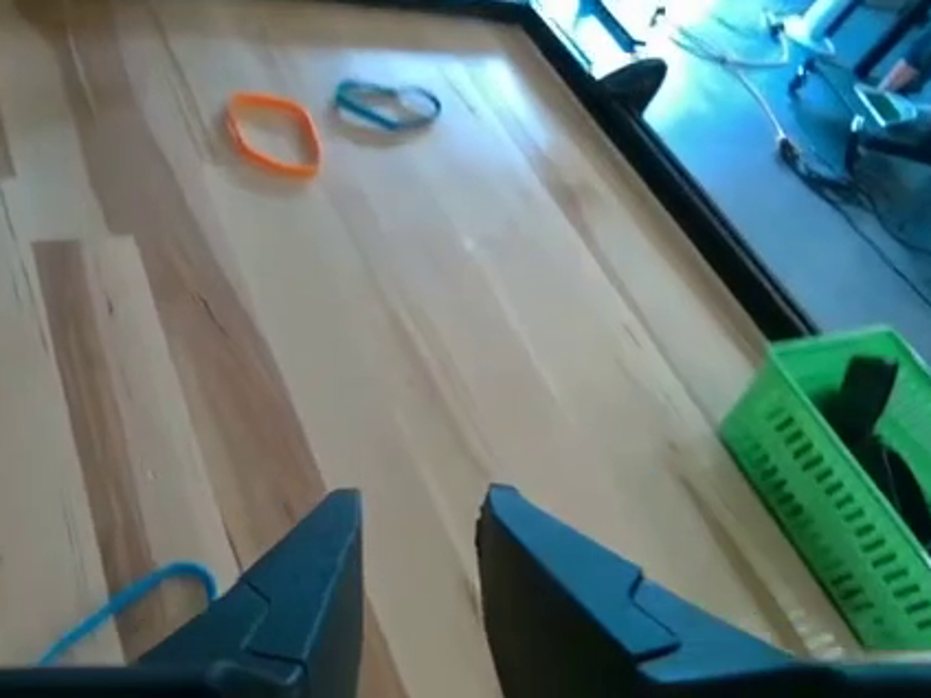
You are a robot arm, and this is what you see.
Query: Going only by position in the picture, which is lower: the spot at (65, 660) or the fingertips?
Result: the spot at (65, 660)
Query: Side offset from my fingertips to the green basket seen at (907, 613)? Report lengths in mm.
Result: 221 right
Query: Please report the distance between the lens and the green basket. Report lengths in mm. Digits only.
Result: 301
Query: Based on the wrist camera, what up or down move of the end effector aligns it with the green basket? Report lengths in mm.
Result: 137 down
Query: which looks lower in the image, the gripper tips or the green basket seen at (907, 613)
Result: the green basket seen at (907, 613)
